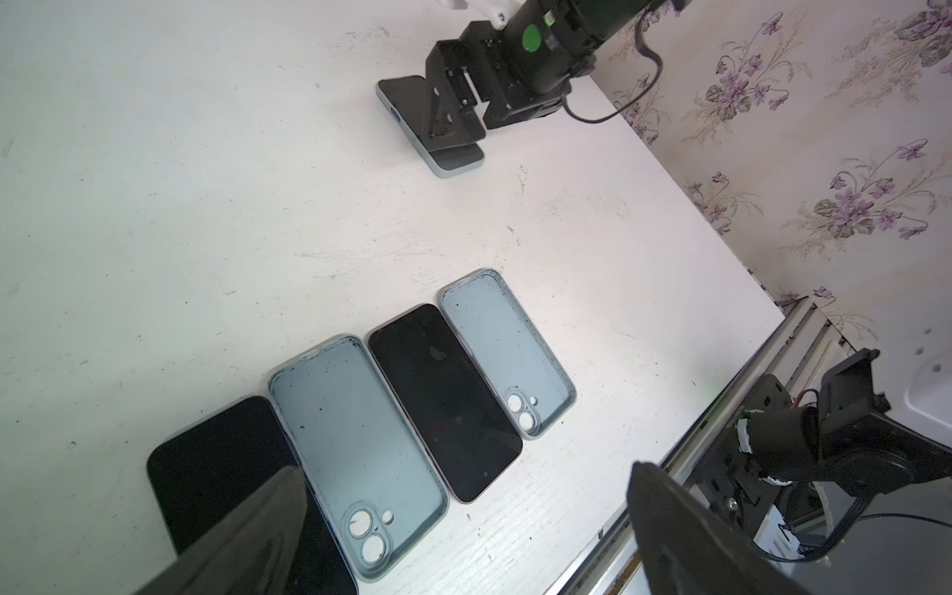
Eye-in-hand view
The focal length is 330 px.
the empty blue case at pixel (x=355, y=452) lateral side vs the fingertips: left
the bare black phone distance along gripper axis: 0.080 m
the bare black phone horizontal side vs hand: left
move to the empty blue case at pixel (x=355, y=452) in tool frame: left: 0.082 m; down: 0.120 m; forward: 0.110 m
